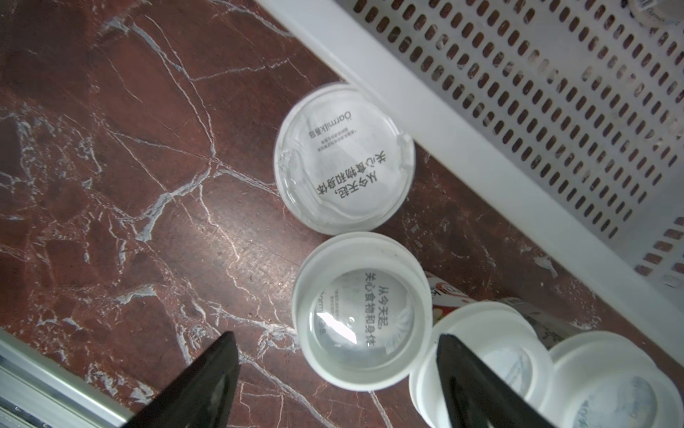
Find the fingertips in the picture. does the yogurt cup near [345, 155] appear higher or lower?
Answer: higher
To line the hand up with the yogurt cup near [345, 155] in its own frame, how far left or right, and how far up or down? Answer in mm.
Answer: 4 right, 56 up
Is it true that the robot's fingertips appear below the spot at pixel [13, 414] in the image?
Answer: no
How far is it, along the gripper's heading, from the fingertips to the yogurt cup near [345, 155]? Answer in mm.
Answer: 60
